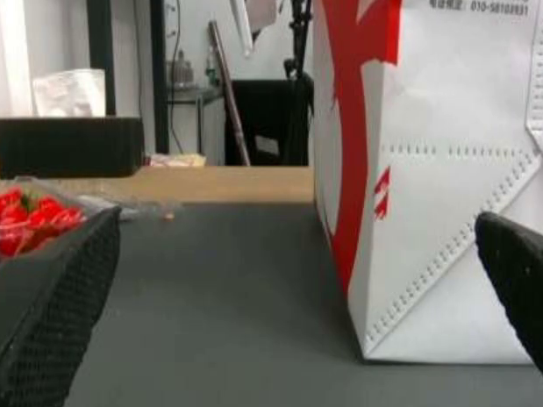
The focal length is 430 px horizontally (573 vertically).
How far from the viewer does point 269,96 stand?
265.7 cm

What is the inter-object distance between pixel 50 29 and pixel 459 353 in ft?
3.066

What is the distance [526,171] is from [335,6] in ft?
0.495

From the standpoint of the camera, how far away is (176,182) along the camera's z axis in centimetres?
71.3

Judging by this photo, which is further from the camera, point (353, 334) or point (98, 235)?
point (353, 334)

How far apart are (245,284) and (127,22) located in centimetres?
89.5

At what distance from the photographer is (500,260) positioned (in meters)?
0.113

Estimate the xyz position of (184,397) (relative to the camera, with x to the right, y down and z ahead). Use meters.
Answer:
(-0.048, 0.080, 0.232)

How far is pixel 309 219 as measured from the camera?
0.513 meters

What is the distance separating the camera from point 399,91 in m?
0.230

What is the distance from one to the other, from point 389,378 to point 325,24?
203 mm

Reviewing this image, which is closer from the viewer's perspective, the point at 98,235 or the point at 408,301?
the point at 98,235

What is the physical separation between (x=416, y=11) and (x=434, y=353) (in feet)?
0.484

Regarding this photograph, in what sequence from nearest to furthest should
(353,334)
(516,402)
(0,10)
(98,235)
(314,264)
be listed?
(98,235) < (516,402) < (353,334) < (314,264) < (0,10)

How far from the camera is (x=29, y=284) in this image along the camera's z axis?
8.5 cm

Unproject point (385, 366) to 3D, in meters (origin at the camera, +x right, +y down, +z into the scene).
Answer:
(0.068, 0.073, 0.254)

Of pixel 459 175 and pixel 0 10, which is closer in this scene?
pixel 459 175

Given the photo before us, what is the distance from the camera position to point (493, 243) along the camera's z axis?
0.116 m

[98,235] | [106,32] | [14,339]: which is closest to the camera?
[14,339]

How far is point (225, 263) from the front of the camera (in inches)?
15.54

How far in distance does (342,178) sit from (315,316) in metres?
0.077

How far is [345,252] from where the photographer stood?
298 mm

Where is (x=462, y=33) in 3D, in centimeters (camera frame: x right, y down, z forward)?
(10.3, -6.9, 23.0)
